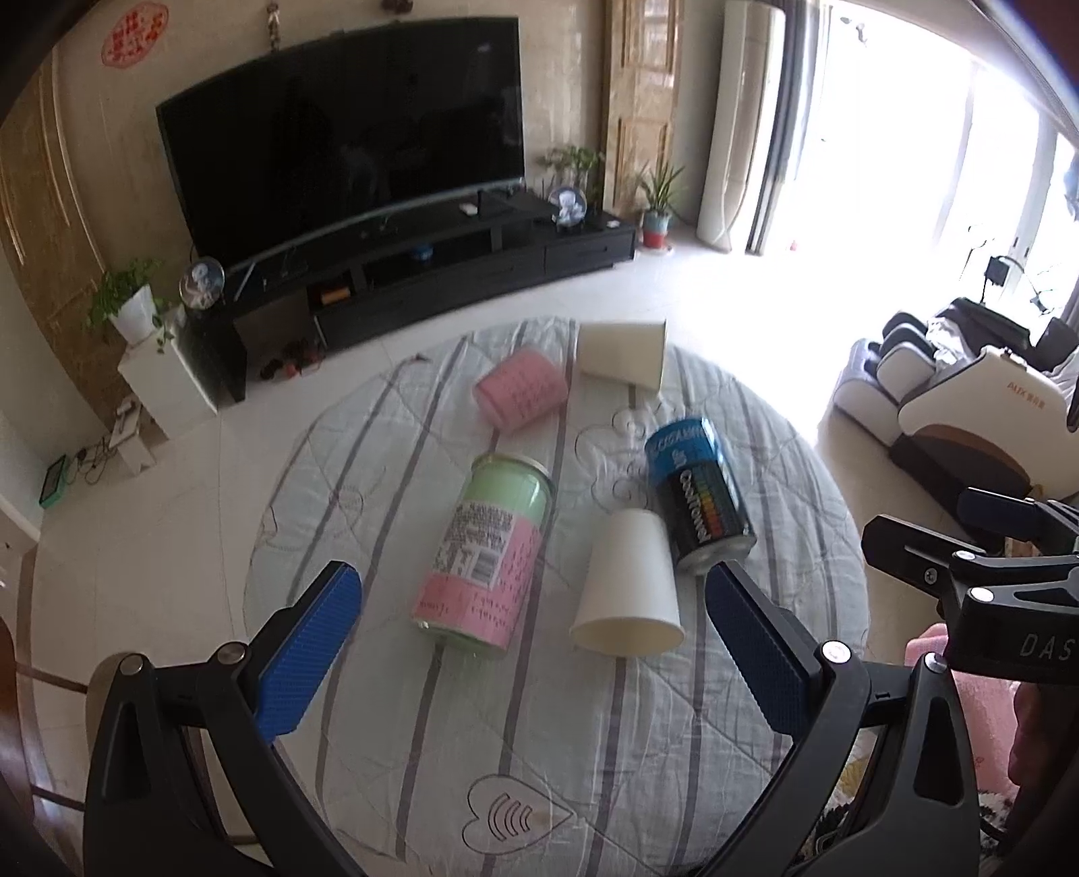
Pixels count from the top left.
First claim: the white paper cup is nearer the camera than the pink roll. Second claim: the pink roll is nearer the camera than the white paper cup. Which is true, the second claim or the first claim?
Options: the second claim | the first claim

the first claim

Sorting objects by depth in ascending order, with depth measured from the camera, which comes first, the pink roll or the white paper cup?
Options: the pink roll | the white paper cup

the white paper cup

